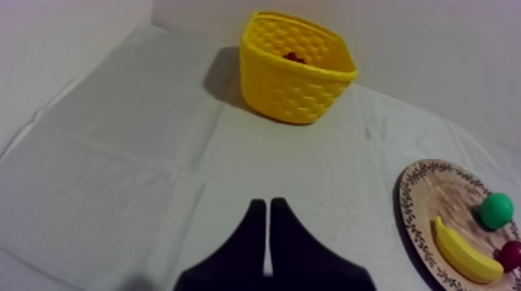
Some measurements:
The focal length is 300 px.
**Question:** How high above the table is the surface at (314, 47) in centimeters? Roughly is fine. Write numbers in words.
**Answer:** Seven centimetres.

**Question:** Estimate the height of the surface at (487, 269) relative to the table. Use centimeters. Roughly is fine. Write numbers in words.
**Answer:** Three centimetres.

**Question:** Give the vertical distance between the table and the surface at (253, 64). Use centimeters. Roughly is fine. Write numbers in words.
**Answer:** Nine centimetres.

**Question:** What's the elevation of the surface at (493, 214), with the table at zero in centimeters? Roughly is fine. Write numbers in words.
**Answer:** Four centimetres.

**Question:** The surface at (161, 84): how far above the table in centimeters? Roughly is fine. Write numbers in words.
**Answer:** Zero centimetres.

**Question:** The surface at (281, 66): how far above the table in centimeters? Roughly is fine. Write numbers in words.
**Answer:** Ten centimetres.

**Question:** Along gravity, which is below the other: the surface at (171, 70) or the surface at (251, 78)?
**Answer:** The surface at (171, 70).

